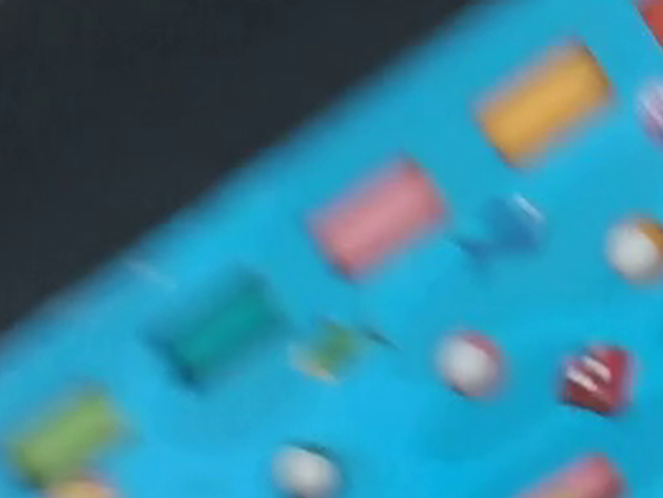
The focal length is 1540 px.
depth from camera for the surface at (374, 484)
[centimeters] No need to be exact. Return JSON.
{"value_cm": 31}
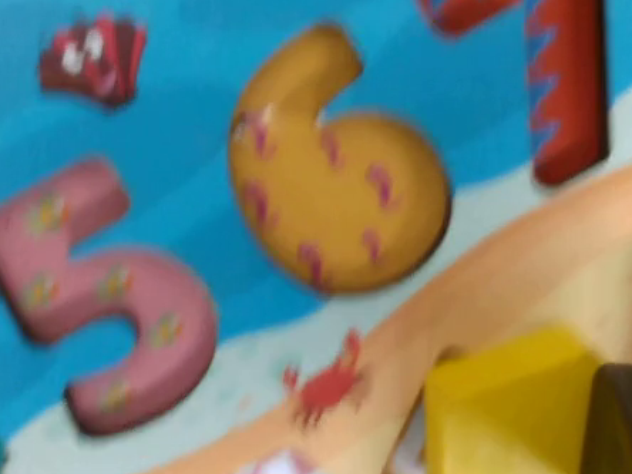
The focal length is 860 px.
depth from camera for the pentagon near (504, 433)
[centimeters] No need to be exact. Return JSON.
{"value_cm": 12}
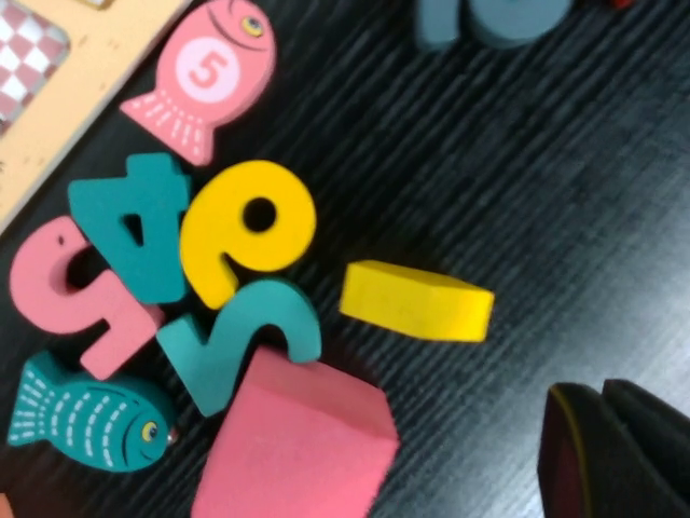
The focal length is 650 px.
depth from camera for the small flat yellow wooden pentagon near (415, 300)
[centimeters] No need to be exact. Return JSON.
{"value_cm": 15}
